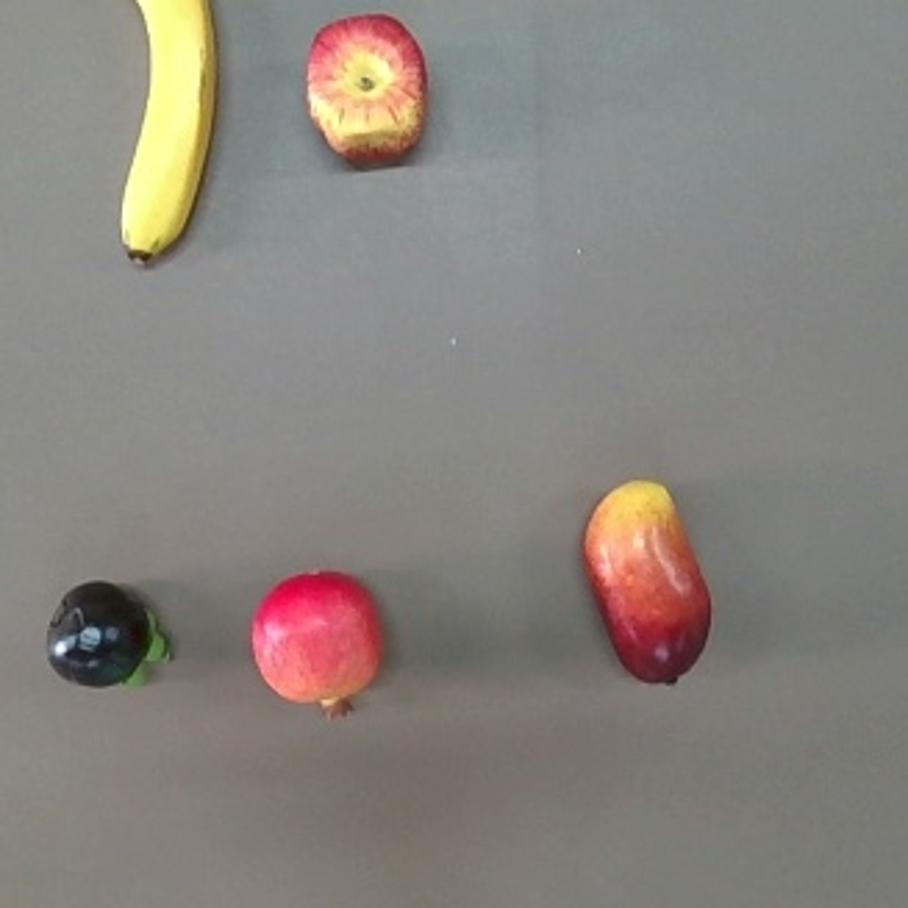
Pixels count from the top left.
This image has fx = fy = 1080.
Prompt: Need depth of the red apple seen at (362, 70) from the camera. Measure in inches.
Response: 21.8 inches

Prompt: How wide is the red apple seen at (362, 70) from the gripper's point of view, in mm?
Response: 60 millimetres

